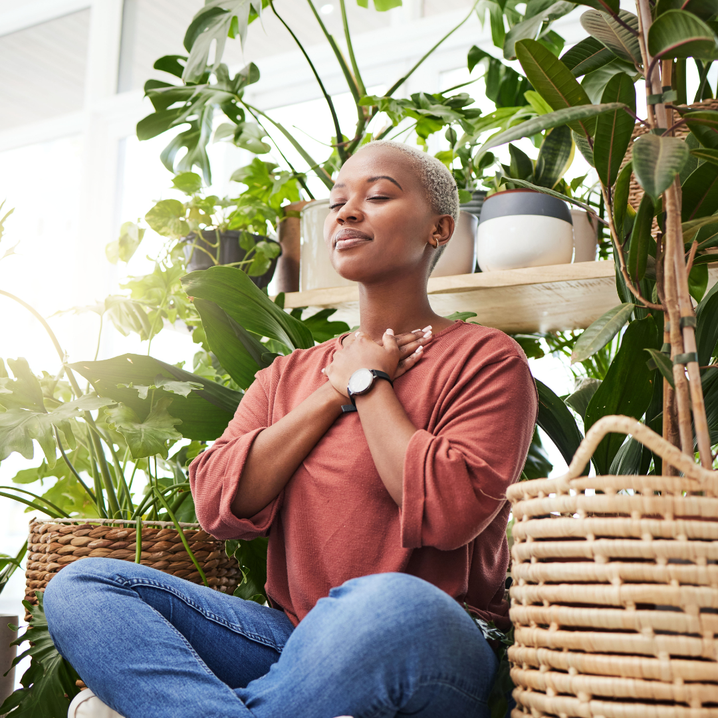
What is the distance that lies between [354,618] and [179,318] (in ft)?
3.84

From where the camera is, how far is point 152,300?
148 cm

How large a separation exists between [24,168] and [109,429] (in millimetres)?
2018

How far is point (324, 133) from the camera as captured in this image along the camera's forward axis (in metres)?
2.32

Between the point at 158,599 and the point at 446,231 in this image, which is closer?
the point at 158,599

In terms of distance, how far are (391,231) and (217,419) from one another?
45cm

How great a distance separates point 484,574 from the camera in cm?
94

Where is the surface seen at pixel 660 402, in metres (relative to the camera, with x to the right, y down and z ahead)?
(0.43, 0.06, 1.04)

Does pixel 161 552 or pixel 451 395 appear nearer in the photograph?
pixel 451 395

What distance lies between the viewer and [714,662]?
576 mm

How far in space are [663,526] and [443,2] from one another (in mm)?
2038

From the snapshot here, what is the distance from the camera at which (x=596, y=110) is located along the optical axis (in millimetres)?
757

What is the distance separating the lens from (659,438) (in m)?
0.60

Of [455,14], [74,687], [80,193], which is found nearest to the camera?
[74,687]

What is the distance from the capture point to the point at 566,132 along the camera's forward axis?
47.0 inches

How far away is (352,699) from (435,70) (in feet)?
6.40

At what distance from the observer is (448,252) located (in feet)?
4.83

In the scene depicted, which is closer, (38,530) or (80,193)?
(38,530)

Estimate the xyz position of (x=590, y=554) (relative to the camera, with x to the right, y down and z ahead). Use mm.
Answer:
(194, 164, 614)

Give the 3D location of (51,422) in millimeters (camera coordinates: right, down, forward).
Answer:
(-444, 92, 1056)

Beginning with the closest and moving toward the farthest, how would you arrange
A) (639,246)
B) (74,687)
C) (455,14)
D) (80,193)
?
(639,246) < (74,687) < (455,14) < (80,193)

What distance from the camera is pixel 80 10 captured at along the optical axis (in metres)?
2.80

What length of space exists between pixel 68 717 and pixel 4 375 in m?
0.55
